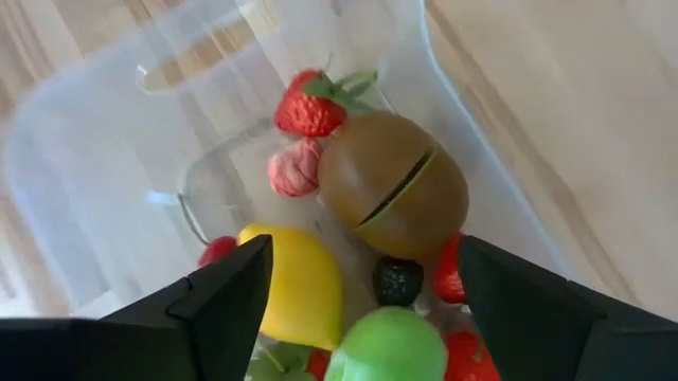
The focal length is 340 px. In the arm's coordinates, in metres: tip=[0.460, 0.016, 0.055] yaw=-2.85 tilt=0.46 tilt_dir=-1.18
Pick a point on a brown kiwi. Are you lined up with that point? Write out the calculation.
Brown kiwi: at (394, 184)
Spot straight below the gripper: (371, 249)
Error right in the image ~ 0.008 m
Error up in the image ~ 0.024 m
Image right, in the arm's axes = (cos(yaw), sin(yaw)) = (cos(-2.85), sin(-2.85)) = (-0.958, -0.287)
Image up, in the arm's axes = (-sin(yaw), cos(yaw)) = (0.287, -0.958)
Move = error right * image right + error up * image up = 0.008 * (-0.958, -0.287) + 0.024 * (0.287, -0.958) = (-0.001, -0.025) m
New position = tip + move = (0.460, 0.016) + (-0.001, -0.025) = (0.459, -0.009) m
Distance to move = sqrt((-0.001)**2 + (-0.025)**2) = 0.025 m
Lined up (within 0.02 m)? 0.025 >= 0.02, so no
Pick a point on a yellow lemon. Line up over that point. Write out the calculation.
Yellow lemon: at (302, 285)
Spot straight below the gripper: (371, 249)
Error right in the image ~ -0.027 m
Error up in the image ~ -0.014 m
Image right, in the arm's axes = (cos(yaw), sin(yaw)) = (cos(-2.85), sin(-2.85)) = (-0.958, -0.287)
Image up, in the arm's axes = (-sin(yaw), cos(yaw)) = (0.287, -0.958)
Move = error right * image right + error up * image up = -0.027 * (-0.958, -0.287) + (-0.014) * (0.287, -0.958) = (0.022, 0.021) m
New position = tip + move = (0.460, 0.016) + (0.022, 0.021) = (0.482, 0.037) m
Distance to move = sqrt(0.022**2 + 0.021**2) = 0.030 m
Already lined up (within 0.02 m)? 0.030 >= 0.02, so no
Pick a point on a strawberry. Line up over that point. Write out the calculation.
Strawberry: at (309, 106)
Spot straight below the gripper: (371, 249)
Error right in the image ~ -0.026 m
Error up in the image ~ 0.061 m
Image right, in the arm's axes = (cos(yaw), sin(yaw)) = (cos(-2.85), sin(-2.85)) = (-0.958, -0.287)
Image up, in the arm's axes = (-sin(yaw), cos(yaw)) = (0.287, -0.958)
Move = error right * image right + error up * image up = -0.026 * (-0.958, -0.287) + 0.061 * (0.287, -0.958) = (0.042, -0.051) m
New position = tip + move = (0.460, 0.016) + (0.042, -0.051) = (0.502, -0.035) m
Distance to move = sqrt(0.042**2 + (-0.051)**2) = 0.066 m
Already lined up (within 0.02 m)? 0.066 >= 0.02, so no
